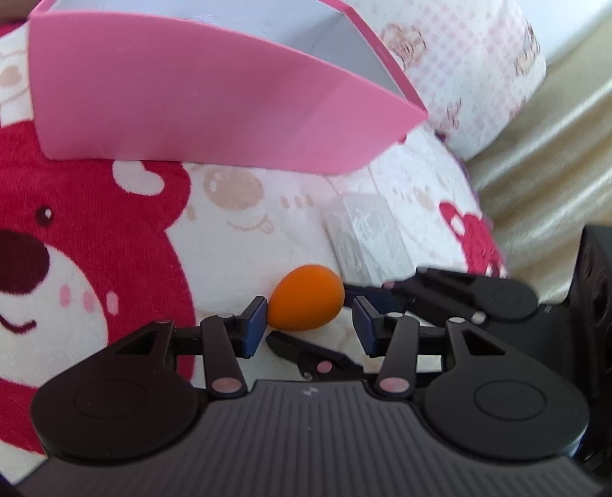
Depth of point (117, 363) from the viewer?
A: 98 mm
B: 260 mm
C: 60 mm
D: 160 mm
Answer:
C: 60 mm
Find out if point (528, 215) is farther than 1000 mm from the camera
A: No
B: Yes
Answer:
A: No
Quick one: depth of point (354, 135)?
A: 115 mm
B: 420 mm
C: 220 mm
D: 60 mm
Answer:
C: 220 mm
In terms of depth, which comes first from the camera: point (121, 179) or point (539, 172)?
A: point (539, 172)
B: point (121, 179)
Answer:
B: point (121, 179)
Which of point (164, 370) and point (445, 63) is the camera farther from?
A: point (164, 370)
B: point (445, 63)
Answer:
B: point (445, 63)
